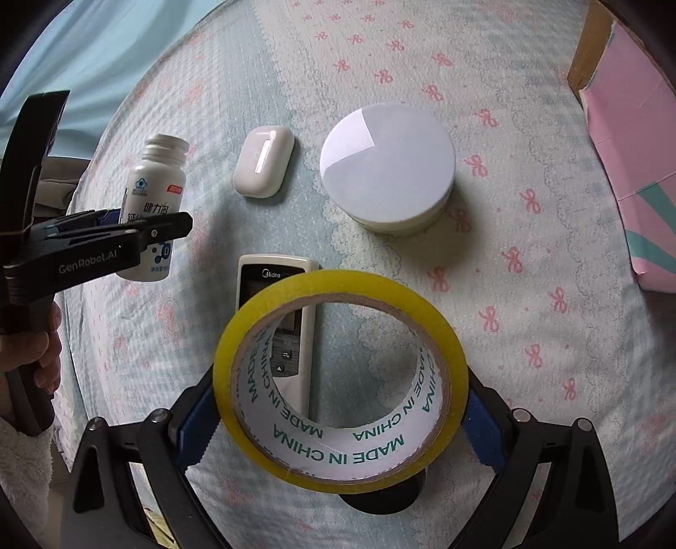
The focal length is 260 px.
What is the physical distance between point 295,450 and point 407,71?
0.247m

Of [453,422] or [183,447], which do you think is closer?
[183,447]

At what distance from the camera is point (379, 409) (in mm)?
158

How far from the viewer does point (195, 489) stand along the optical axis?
233mm

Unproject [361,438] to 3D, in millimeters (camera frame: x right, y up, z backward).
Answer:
(12, -77, -119)

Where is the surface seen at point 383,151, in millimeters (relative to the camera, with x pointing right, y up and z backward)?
(21, 67, -112)

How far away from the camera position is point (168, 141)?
0.130 metres

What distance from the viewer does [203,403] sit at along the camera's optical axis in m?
0.081

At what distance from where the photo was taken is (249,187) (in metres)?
0.171

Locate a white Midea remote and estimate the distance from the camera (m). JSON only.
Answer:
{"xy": [270, 274], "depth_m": 0.165}

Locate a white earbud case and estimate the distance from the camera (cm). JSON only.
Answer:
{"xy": [264, 162], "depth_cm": 16.3}

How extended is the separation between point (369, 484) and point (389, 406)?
0.219 ft

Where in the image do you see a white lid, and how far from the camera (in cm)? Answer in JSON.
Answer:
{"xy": [388, 164], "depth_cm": 11.1}

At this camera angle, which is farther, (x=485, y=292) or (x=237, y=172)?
(x=237, y=172)

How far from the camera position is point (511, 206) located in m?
0.122

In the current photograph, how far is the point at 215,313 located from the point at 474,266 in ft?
0.648

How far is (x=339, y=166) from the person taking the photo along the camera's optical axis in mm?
120

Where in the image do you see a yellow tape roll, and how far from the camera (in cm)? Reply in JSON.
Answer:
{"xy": [338, 380], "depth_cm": 16.7}

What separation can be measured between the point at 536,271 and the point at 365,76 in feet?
0.589

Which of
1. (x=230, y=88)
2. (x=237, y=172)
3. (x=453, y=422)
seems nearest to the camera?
(x=453, y=422)

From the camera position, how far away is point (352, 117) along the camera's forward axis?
115 millimetres
